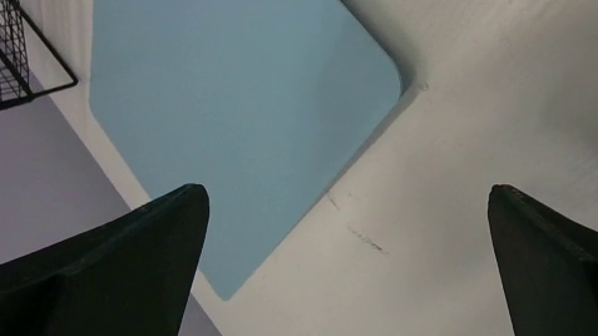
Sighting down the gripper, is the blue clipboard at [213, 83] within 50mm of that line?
no
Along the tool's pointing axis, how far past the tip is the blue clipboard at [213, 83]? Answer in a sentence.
The along-axis distance from the fingertips to the blue clipboard at [213, 83] works out to 130mm.
